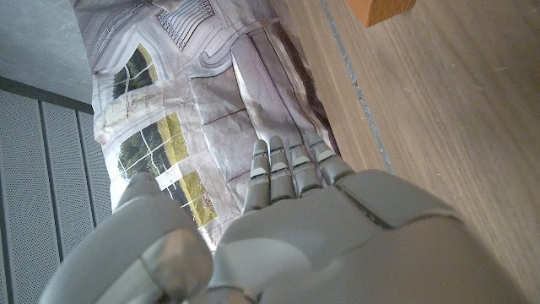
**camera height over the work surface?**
13.0cm.

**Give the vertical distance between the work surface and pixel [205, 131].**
35.5cm.

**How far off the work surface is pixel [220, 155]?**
33.3cm.

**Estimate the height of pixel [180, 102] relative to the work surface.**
41.9cm.

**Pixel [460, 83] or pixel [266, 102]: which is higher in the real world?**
Pixel [266, 102].

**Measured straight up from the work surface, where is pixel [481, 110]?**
0.0cm.

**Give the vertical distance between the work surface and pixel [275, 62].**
9.4cm.

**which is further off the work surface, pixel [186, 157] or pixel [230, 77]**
Pixel [186, 157].

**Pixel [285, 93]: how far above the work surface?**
9.3cm.

